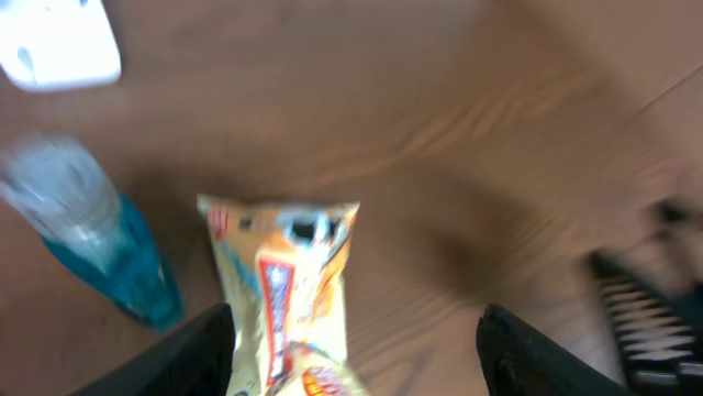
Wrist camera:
Based on this photo, what's the distance between the point at (101, 336) and the point at (189, 116)?
a) 14 inches
b) 8 inches
b)
What distance is the point at (112, 309) from the camera at?
a) 10 inches
b) 19 inches
a)
Nearer to camera: the point at (101, 336), or the point at (189, 116)?
a) the point at (189, 116)
b) the point at (101, 336)
b)
I want to know how far the point at (638, 30) is from the camera.
a) 21 inches
b) 39 inches
a)
dist the point at (112, 309) to the point at (134, 90)?
a) 8 inches
b) 5 inches
c) 3 inches
a)
For the point at (21, 319) and the point at (452, 314), whose distance to the camera is larger?
a) the point at (452, 314)
b) the point at (21, 319)
a)
